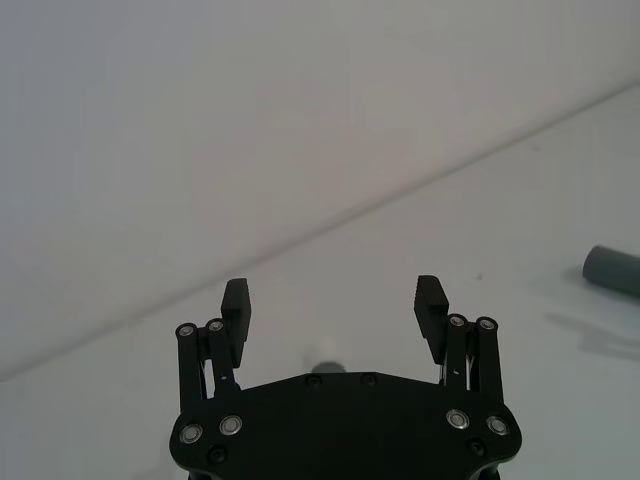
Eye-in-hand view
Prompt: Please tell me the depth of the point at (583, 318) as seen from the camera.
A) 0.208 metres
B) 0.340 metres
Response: B

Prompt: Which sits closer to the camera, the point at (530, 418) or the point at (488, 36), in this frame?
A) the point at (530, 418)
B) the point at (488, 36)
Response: A

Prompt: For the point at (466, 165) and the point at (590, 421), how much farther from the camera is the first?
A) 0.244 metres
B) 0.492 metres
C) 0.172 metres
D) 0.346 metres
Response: D

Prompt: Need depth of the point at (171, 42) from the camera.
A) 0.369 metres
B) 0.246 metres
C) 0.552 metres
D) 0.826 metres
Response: A

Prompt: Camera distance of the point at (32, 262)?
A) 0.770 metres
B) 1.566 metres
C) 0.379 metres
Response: C

